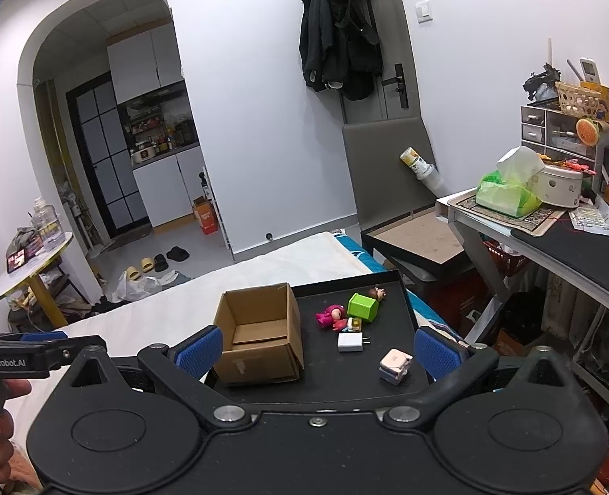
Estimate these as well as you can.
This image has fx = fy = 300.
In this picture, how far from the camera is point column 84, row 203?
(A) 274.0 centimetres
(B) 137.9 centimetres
(A)
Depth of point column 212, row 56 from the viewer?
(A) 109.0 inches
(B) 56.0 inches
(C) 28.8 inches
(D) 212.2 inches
(B)
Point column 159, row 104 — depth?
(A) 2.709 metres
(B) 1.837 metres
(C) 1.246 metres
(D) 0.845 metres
(A)
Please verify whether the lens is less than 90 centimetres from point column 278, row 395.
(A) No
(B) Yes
(B)
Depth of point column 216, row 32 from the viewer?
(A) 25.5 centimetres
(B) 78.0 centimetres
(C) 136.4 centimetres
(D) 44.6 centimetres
(C)
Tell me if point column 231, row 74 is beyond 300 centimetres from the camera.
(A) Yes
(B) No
(B)
